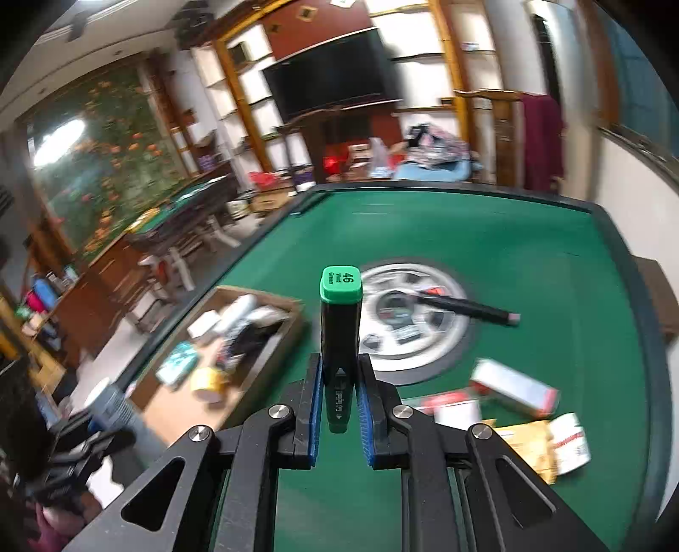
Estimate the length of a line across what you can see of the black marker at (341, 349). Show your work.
Real span ≈ 1.4 cm
Endpoints: (321, 350), (358, 349)
Span in the image = √((358 − 321)² + (350 − 349)²) = 37 px
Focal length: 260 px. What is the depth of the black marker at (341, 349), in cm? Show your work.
Depth = focal length × real span ÷ span in the image = 260 × 1.4 ÷ 37 = 9.8 cm
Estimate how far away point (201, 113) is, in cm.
249.0
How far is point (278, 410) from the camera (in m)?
0.083
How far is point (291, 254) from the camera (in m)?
0.525
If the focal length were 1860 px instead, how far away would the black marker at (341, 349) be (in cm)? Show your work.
Depth = focal length × real span ÷ span in the image = 1860 × 1.4 ÷ 37 = 70.4 cm
